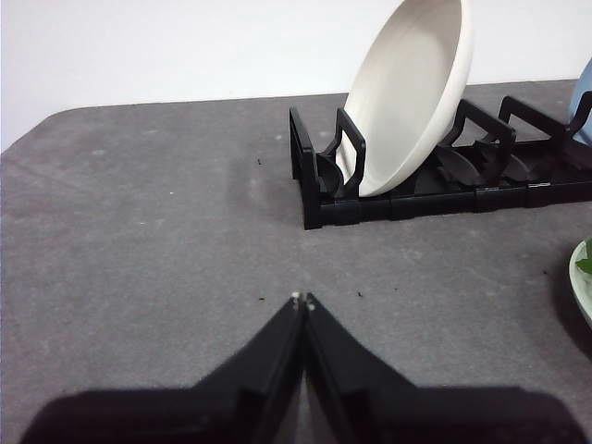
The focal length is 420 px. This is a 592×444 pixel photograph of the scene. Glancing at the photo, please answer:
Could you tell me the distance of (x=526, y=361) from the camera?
10.10 inches

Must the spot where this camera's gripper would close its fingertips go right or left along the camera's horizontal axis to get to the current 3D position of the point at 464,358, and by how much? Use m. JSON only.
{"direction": "right", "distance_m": 0.100}

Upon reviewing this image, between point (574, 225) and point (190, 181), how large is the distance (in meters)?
0.382

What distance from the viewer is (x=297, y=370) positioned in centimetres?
11.2

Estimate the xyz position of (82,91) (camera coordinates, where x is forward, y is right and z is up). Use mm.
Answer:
(702, -365, 219)

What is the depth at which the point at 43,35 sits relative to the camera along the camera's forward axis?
2.145 ft

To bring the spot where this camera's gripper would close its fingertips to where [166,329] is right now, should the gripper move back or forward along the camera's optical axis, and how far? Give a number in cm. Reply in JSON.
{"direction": "forward", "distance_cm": 15.1}

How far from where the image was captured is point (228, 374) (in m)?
0.083

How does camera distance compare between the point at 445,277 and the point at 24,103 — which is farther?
the point at 24,103

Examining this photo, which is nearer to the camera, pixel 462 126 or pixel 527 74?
pixel 462 126

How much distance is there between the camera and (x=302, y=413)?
0.756 feet

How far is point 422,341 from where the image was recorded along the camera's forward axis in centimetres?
27.1

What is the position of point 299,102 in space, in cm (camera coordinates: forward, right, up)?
(70.2, -0.6, 20.1)

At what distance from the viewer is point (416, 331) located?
0.911 ft

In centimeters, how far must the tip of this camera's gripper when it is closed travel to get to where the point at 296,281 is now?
19.0

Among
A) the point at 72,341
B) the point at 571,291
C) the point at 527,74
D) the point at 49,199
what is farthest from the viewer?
the point at 527,74

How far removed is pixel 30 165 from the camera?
51.3 cm

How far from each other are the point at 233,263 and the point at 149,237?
89 mm

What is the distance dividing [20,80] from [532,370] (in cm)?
80.1

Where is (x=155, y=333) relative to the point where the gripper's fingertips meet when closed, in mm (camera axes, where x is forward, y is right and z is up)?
(148, -98, -47)

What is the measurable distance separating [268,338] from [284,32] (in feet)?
2.223

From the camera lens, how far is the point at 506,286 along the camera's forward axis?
313 mm

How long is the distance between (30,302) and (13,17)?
551 mm

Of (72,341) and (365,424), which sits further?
(72,341)

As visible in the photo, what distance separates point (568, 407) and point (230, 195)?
0.329 m

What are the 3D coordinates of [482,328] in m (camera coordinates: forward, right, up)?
(0.279, 0.119, -0.070)

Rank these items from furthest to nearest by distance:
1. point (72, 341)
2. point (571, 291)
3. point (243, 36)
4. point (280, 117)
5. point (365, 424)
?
point (243, 36) → point (280, 117) → point (571, 291) → point (72, 341) → point (365, 424)
